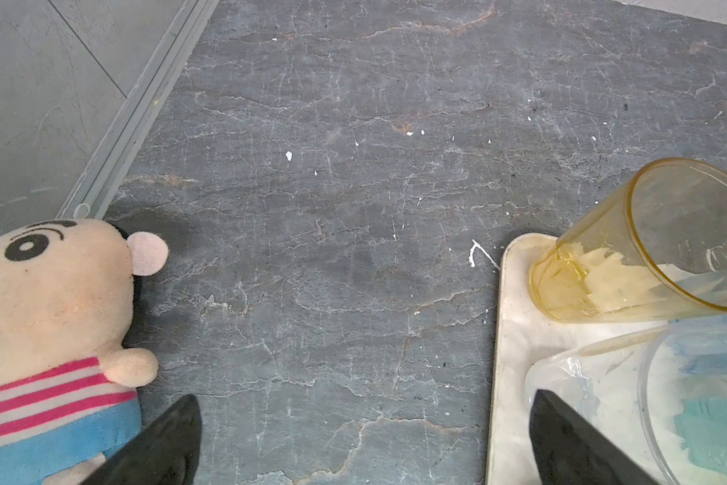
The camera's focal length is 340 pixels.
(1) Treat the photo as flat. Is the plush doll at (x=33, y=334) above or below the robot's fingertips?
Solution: Above.
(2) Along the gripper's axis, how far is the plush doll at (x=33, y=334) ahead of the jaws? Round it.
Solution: 4 in.
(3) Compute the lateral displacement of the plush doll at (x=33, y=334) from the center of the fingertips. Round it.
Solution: 8 in left.
